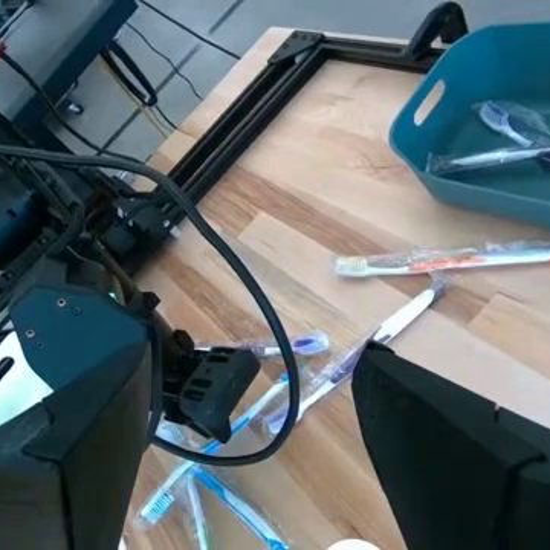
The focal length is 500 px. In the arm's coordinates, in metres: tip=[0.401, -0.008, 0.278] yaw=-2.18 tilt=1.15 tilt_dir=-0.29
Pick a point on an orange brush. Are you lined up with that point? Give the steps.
Orange brush: pixel (468, 262)
Where the gripper would land, going straight down: below the image
Gap right in the image ≈ 0.050 m
Gap up in the image ≈ 0.212 m
Image right, in the arm's axes = (cos(yaw), sin(yaw)) = (cos(-2.18), sin(-2.18)) = (-0.572, -0.820)
Image up, in the arm's axes = (-sin(yaw), cos(yaw)) = (0.820, -0.572)
Move = gap right × image right + gap up × image up = 0.050 × (-0.572, -0.820) + 0.212 × (0.820, -0.572) = (0.145, -0.162) m
Goal = tip + move = (0.401, -0.008) + (0.145, -0.162) = (0.546, -0.170) m
Length of the move = √(0.145² + (-0.162)²) = 0.217 m
Lined up (within 0.02 m)? 0.217 ≥ 0.02, so no
